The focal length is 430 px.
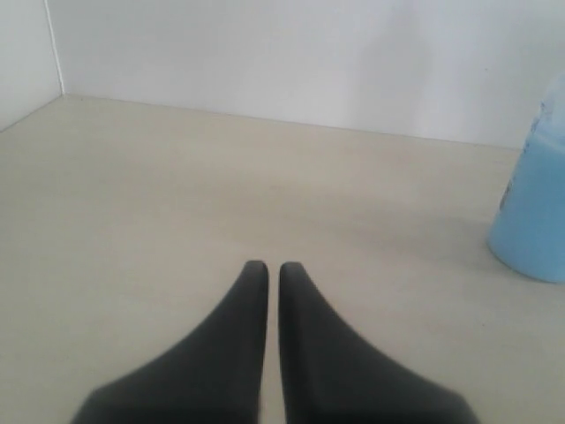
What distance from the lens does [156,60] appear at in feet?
2.24

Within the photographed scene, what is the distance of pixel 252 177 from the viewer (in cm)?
53.4

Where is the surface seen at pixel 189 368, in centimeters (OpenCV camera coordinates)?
(-1.5, 2.9, 7.3)

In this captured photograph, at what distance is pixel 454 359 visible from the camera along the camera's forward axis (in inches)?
12.71

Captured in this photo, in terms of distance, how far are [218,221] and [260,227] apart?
45mm

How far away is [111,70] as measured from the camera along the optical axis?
70.4 centimetres

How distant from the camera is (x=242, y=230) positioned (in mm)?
443

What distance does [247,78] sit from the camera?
0.67 meters

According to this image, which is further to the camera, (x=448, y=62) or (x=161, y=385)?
(x=448, y=62)

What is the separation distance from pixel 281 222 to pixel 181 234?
10.3 centimetres

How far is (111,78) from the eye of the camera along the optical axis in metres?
0.71

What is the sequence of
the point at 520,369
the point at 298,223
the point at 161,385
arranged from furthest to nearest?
the point at 298,223 → the point at 520,369 → the point at 161,385

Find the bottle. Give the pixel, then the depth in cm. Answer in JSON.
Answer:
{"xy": [532, 208], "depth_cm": 37.9}

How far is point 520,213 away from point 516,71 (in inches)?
11.77

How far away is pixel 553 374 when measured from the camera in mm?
316

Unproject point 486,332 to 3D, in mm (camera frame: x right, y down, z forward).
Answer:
(162, 110, 346)

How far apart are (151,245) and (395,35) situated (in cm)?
43.2

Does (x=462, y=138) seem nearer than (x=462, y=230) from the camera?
No
